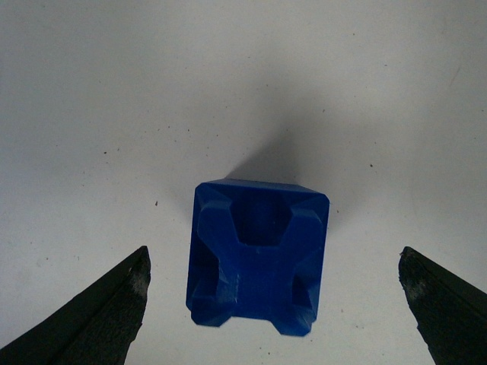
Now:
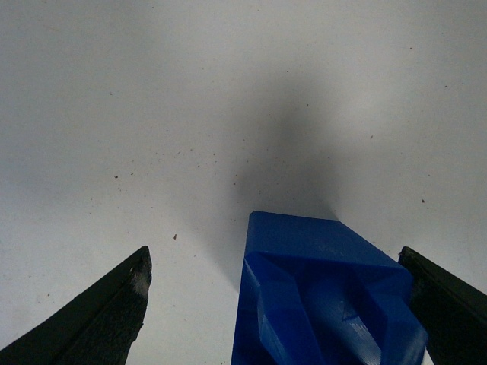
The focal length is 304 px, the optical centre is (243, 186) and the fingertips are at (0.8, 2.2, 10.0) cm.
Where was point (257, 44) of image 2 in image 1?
[223, 35]
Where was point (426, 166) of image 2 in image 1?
[372, 134]
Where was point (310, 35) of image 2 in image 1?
[268, 26]
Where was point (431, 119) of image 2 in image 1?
[374, 94]
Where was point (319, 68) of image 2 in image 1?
[276, 53]
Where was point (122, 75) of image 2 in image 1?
[110, 66]
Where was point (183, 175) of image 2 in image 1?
[162, 149]
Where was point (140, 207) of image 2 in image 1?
[126, 179]
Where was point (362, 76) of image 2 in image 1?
[313, 59]
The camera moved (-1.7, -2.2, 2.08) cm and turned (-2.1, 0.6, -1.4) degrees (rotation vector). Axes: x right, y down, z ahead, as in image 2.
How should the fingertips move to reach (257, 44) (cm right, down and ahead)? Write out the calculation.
In image 1: (223, 35)
Lens distortion: small
Corrected for the turn = (223, 35) rotated by (2.1, -0.6, 1.4) degrees = (223, 20)
Disparity in x = 223 − 257 = -34 px
Pixels from centre = 223 − 243 = -20 px
Depth = (focal length × move right − pixels from centre × move ahead) ÷ disparity = (304 × (-1.7) − (-20) × 2.08) ÷ (-34) = (-516.8 − (-41.6)) ÷ (-34) = -475.2 ÷ (-34) = 14.0 cm
Right of the camera = (x − centre x) × depth ÷ focal length = (257 − 243) × 14.0 ÷ 304 = 0.6 cm
Down from the camera = (y − centre y) × depth ÷ focal length = (44 − 186) × 14.0 ÷ 304 = -6.5 cm
Offset = (right, down, depth) − fingertips = (0.6, -6.5, 14.0) − (0.8, 2.2, 10.0) = (-0.2, -8.7, 4.0) cm
Between the fingers? no
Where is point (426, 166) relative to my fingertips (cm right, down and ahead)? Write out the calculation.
In image 1: (372, 134)
Lens distortion: small
Corrected for the turn = (372, 134) rotated by (2.1, -0.6, 1.4) degrees = (370, 126)
Disparity in x = 370 − 426 = -56 px
Pixels from centre = 370 − 243 = 127 px
Depth = (focal length × move right − pixels from centre × move ahead) ÷ disparity = (304 × (-1.7) − 127 × 2.08) ÷ (-56) = (-516.8 − 264.16) ÷ (-56) = -780.96 ÷ (-56) = 13.9 cm
Right of the camera = (x − centre x) × depth ÷ focal length = (426 − 243) × 13.9 ÷ 304 = 8.4 cm
Down from the camera = (y − centre y) × depth ÷ focal length = (166 − 186) × 13.9 ÷ 304 = -0.9 cm
Offset = (right, down, depth) − fingertips = (8.4, -0.9, 13.9) − (0.8, 2.2, 10.0) = (7.6, -3.1, 3.9) cm
Between the fingers? no
